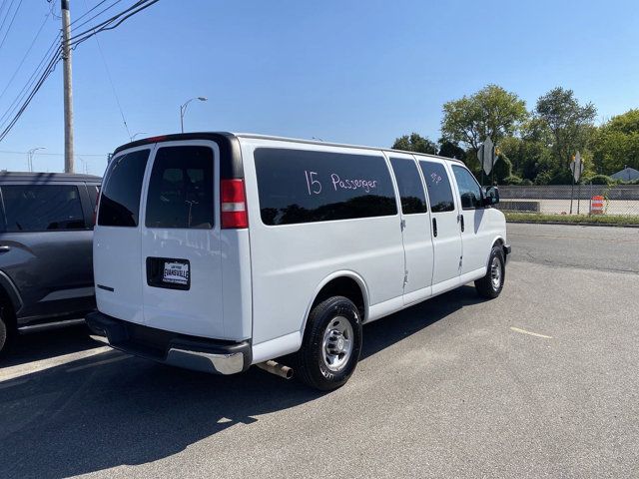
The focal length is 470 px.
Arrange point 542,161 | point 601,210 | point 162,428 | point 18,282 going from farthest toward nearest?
point 542,161
point 601,210
point 18,282
point 162,428

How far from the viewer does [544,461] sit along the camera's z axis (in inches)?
122

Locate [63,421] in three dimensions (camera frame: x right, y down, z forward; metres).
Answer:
(-2.06, 1.46, 3.78)

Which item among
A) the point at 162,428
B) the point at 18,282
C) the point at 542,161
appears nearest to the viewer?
the point at 162,428

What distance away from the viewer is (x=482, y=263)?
7.01 metres

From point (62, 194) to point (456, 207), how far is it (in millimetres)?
4876

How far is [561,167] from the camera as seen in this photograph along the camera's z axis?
7612cm

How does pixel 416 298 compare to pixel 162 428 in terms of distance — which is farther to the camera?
pixel 416 298

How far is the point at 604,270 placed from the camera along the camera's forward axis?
9.82 meters

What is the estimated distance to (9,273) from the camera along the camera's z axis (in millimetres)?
4801

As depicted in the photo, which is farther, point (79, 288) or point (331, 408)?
point (79, 288)

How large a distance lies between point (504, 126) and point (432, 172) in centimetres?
7886

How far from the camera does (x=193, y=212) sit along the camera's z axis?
11.6 feet

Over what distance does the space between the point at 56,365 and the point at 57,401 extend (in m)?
1.00

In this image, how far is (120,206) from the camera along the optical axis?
4172 millimetres

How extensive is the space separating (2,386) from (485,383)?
179 inches

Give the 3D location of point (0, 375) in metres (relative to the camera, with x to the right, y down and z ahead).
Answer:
(-3.21, 1.37, 4.74)

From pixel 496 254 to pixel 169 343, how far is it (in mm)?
5593

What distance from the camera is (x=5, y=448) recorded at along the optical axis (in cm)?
337

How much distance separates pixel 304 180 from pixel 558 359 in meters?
3.31

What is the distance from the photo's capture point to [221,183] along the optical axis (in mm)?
3424

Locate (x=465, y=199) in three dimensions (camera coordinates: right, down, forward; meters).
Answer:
(2.05, -0.57, 6.60)
